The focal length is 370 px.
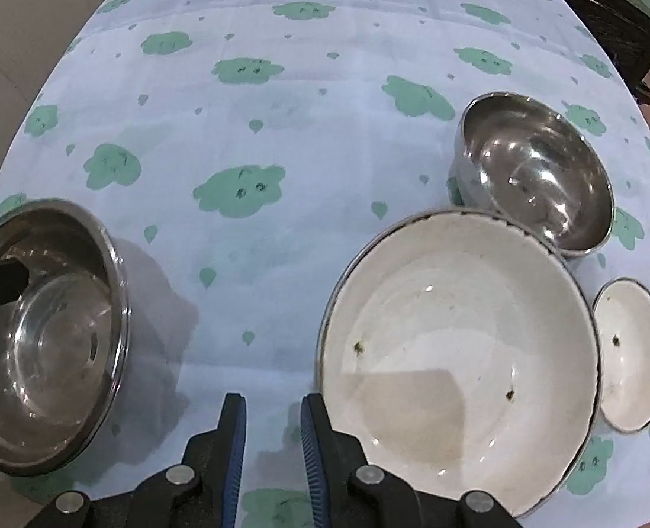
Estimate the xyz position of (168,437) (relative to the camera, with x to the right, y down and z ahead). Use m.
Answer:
(-0.096, 0.108, 0.192)

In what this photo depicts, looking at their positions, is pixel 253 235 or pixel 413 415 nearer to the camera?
pixel 413 415

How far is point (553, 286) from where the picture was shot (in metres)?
0.178

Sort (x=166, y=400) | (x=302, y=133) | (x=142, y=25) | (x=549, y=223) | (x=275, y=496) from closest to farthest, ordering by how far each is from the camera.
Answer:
(x=275, y=496), (x=166, y=400), (x=549, y=223), (x=302, y=133), (x=142, y=25)

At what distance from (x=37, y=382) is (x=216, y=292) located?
159mm

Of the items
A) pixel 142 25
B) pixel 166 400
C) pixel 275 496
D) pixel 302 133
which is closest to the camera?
pixel 275 496

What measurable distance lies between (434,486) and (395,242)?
0.486 ft

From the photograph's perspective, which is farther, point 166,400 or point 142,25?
point 142,25

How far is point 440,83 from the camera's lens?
30.3cm

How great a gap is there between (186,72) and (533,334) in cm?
36.6

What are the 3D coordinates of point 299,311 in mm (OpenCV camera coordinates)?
(-16, 30, 227)

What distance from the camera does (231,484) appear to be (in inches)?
2.85

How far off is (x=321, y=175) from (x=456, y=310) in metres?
0.134

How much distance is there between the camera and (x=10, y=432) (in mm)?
154

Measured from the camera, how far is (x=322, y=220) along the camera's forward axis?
250mm

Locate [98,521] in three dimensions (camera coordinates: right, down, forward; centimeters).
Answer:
(-4.7, 5.4, 5.1)

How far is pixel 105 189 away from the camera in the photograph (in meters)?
0.259

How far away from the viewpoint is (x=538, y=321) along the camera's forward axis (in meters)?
0.196

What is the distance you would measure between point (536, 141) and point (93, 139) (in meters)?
0.377

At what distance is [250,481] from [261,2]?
1.573ft

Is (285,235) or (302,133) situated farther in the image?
(302,133)

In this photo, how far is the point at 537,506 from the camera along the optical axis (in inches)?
4.98

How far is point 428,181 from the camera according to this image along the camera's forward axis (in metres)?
0.264
